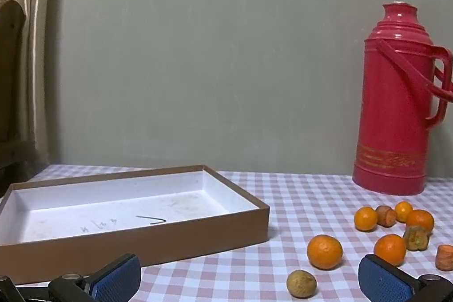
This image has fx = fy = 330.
> Sweeping your eyes across from the left edge, would the red flask be seen before or after the midpoint?
After
> Pick the item nearer the photo's left edge: the red flask or the small round tan fruit seen at column 301, row 284?
The small round tan fruit
> Compared with the spot now at the image centre, does the brown box seen at column 49, row 229 slip out of the picture earlier or later when the camera turns right?
Earlier
> Starting a slow downward pan at the top of the picture, which would a viewer see before the other: the red flask or the small round tan fruit seen at column 301, row 284?
The red flask
> If I tell someone to run a cable straight from the camera to one object, which needs more cable, the small round tan fruit seen at column 301, row 284 or the red flask?
The red flask
